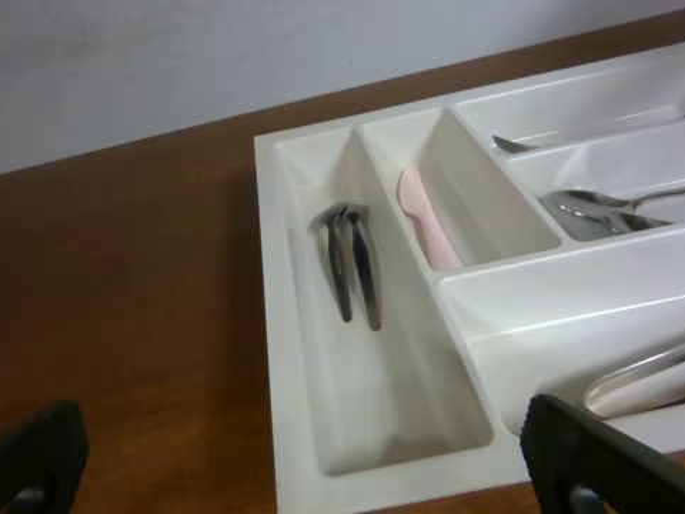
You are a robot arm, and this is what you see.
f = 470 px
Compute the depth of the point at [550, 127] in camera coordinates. ~0.437 m
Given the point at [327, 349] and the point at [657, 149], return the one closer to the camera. the point at [327, 349]
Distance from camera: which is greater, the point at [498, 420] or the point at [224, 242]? the point at [224, 242]
